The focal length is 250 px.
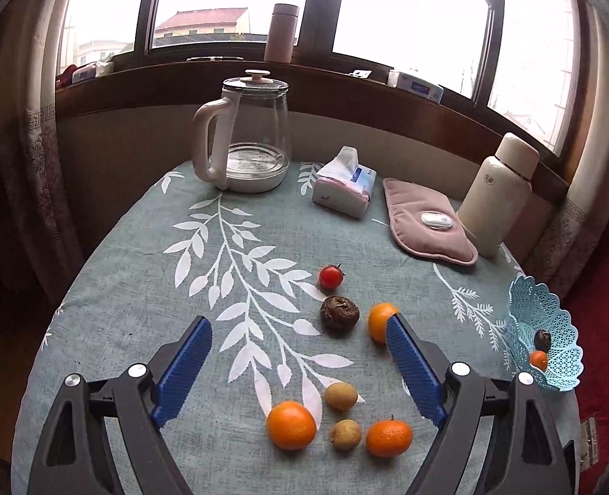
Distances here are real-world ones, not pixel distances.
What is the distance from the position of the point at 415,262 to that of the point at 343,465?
297mm

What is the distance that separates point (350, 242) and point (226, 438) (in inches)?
11.59

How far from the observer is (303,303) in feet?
0.908

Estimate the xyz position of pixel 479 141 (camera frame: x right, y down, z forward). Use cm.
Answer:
(49.8, -30.0, 54.7)

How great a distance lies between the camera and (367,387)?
0.703 feet

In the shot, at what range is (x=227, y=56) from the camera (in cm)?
51.7

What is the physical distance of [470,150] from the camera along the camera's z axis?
0.569 metres

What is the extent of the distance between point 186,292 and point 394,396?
0.243 m

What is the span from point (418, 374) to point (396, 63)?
800 mm

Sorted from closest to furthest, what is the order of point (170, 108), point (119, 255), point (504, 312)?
point (119, 255), point (504, 312), point (170, 108)

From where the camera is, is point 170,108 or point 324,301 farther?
point 170,108

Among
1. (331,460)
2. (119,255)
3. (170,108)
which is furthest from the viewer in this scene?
(170,108)

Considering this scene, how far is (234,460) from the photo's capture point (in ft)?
0.463

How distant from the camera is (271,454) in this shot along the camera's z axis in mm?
152

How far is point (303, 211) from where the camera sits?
40.9cm

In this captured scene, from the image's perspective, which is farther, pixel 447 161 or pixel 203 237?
pixel 447 161

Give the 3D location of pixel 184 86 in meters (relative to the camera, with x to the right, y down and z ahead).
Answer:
(-0.295, -0.400, 0.488)

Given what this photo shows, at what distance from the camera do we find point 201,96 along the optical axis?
1.669 ft

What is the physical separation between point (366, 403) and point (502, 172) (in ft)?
1.443

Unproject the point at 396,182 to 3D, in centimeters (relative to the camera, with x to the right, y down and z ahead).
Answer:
(19.8, -13.8, 50.8)

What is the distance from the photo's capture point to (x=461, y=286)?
339 mm

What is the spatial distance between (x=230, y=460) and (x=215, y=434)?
0.083ft

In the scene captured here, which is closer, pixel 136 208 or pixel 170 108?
pixel 136 208
